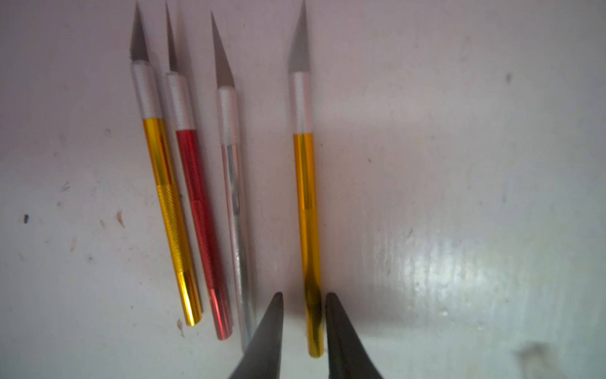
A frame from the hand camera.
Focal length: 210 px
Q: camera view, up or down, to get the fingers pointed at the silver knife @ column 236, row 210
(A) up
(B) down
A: A
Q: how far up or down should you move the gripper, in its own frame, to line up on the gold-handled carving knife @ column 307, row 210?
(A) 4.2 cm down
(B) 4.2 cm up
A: B
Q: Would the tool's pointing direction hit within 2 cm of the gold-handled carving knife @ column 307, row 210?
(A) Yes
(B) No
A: B
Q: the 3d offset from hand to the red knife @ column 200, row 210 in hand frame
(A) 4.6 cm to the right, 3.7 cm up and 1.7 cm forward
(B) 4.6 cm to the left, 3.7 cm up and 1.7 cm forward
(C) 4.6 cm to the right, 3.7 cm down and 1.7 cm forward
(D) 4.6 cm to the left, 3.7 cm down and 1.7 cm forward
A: B
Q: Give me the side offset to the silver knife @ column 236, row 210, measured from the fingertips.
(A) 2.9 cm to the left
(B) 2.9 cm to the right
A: A
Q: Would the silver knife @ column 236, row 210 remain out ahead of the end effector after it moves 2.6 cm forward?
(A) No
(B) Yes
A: A
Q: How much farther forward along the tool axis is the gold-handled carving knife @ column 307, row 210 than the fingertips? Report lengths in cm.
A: 1.0 cm
